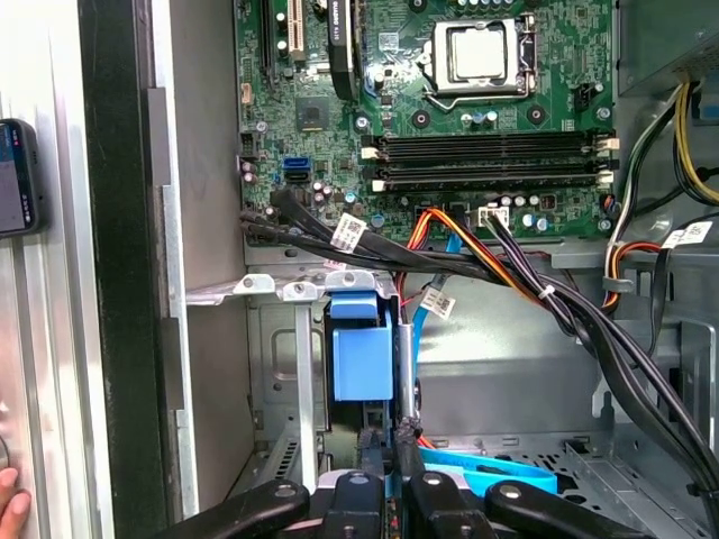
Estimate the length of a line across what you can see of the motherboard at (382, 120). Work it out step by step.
Physical size ~ 24.3 cm
Edges: (240, 120), (612, 120)
Size in the image = 612 - 240 = 372 px
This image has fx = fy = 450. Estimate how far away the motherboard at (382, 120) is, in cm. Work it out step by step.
Depth = focal length * physical size / size in the image = 450 * 24.3 / 372 = 29.4 cm
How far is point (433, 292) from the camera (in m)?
0.26
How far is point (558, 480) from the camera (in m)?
0.27
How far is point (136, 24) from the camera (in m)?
0.14
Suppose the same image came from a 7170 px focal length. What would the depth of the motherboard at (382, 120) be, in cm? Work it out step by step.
Depth = focal length * physical size / size in the image = 7170 * 24.3 / 372 = 468.4 cm
